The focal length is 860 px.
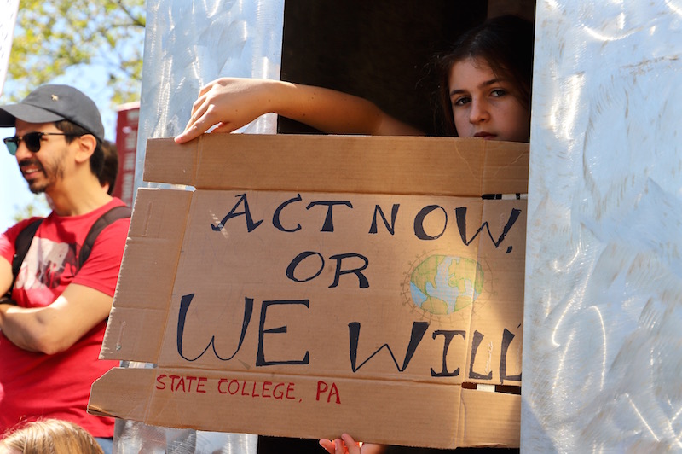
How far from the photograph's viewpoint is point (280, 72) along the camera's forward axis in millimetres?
2631

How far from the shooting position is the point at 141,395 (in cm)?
188

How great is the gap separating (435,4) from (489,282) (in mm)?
2071

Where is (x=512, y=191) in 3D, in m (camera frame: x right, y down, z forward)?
(0.37, -0.08, 1.84)

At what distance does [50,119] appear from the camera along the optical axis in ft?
11.2

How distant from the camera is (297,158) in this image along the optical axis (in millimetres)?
1973

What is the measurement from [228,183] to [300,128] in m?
0.58

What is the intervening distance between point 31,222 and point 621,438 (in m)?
2.46

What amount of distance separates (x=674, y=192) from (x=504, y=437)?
572 millimetres

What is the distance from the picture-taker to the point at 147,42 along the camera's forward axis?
2668mm

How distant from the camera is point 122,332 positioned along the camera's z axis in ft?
6.33

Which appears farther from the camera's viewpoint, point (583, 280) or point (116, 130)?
point (116, 130)

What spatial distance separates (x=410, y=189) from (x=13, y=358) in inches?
70.1

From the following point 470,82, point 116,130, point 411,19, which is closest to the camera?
point 470,82

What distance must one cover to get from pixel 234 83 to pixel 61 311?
3.73 feet

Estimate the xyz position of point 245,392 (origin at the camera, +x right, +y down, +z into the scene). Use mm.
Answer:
(-202, 352, 1817)

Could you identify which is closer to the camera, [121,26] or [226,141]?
[226,141]

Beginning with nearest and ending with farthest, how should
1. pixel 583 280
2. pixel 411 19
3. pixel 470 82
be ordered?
1. pixel 583 280
2. pixel 470 82
3. pixel 411 19

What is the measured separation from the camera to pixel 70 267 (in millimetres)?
3025

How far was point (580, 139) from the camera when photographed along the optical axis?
65.9 inches

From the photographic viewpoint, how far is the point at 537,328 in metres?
1.66

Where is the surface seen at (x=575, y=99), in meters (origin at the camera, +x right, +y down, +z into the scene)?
(0.46, -0.25, 1.69)

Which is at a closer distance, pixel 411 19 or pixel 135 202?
pixel 135 202
